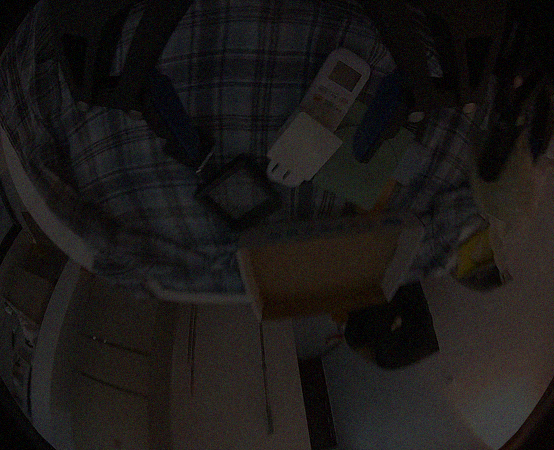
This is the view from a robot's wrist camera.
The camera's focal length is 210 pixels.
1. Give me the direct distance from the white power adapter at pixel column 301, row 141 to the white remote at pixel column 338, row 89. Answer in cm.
approx. 5.9 centimeters
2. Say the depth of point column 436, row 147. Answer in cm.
approx. 19.9 centimeters
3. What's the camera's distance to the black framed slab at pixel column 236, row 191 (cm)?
approx. 22.6 centimeters
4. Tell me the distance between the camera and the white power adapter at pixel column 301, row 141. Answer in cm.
approx. 15.9 centimeters
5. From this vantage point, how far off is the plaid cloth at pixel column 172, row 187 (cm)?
approx. 21.1 centimeters
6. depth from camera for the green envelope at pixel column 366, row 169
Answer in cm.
approx. 18.8 centimeters
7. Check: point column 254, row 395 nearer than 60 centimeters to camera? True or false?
false
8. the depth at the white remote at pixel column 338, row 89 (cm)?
approx. 14.9 centimeters
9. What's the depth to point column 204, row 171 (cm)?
approx. 20.6 centimeters
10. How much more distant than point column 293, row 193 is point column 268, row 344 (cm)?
approx. 117.0 centimeters
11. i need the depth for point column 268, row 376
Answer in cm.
approx. 120.7 centimeters
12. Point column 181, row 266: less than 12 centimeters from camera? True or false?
false
